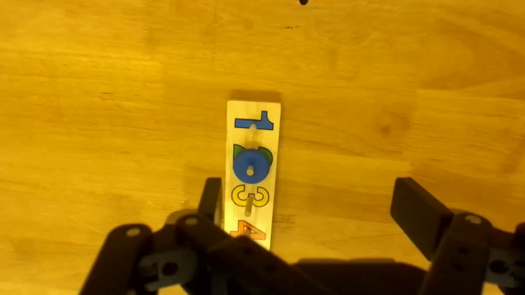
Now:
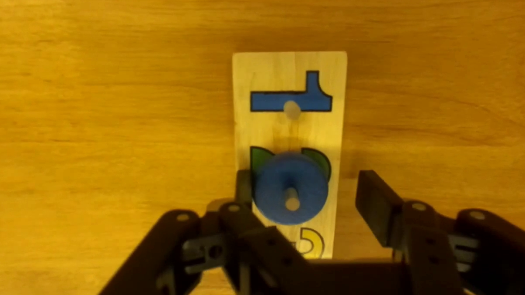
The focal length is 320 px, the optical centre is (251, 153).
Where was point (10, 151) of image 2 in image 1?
[121, 131]
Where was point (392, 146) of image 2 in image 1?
[313, 151]
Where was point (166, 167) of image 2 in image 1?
[198, 148]
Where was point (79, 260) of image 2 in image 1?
[146, 192]
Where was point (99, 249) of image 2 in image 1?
[157, 187]
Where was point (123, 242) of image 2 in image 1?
[170, 185]
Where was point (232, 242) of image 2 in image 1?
on the gripper
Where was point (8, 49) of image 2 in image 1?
[130, 83]
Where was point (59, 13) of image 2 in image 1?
[158, 69]
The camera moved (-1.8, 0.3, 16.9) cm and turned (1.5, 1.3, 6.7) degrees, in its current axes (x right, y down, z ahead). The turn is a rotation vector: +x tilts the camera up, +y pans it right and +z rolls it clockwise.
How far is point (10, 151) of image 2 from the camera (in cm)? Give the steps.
In image 1: (121, 131)
Lens distortion: small
With the camera's turn undone = (121, 131) rotated by (-1.5, -1.3, -6.7) degrees = (111, 155)
Shift in x = 111 - 10 = 101 px
Pixels from centre = 111 - 251 = -140 px
Depth = (focal length * move right - pixels from centre * move ahead) / shift = (320 * (-1.8) - (-140) * 16.9) / 101 = (-576 - (-2366)) / 101 = 1790 / 101 = 17.7 cm
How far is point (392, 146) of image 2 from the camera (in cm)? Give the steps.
In image 1: (313, 151)
Lens distortion: small
With the camera's turn undone = (313, 151) rotated by (-1.5, -1.3, -6.7) degrees = (305, 153)
Shift in x = 305 - 392 = -87 px
Pixels from centre = 305 - 251 = 54 px
Depth = (focal length * move right - pixels from centre * move ahead) / shift = (320 * (-1.8) - 54 * 16.9) / (-87) = (-576 - 912.6) / (-87) = -1488.6 / (-87) = 17.1 cm
